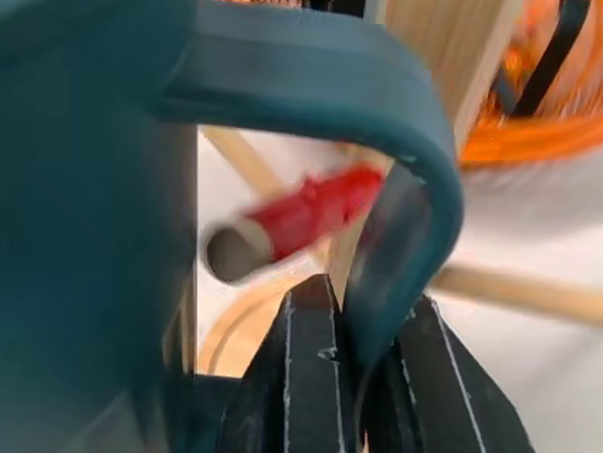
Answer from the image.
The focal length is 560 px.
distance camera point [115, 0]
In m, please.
Estimated at 0.047 m.
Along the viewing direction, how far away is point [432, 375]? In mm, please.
67 mm, roughly.
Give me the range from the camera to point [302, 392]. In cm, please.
The camera is 6.4 cm from point [302, 392].
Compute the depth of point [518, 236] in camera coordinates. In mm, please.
295 mm or so.
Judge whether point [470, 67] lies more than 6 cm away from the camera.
Yes
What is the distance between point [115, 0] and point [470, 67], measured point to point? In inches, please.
Somewhere around 2.3 in.
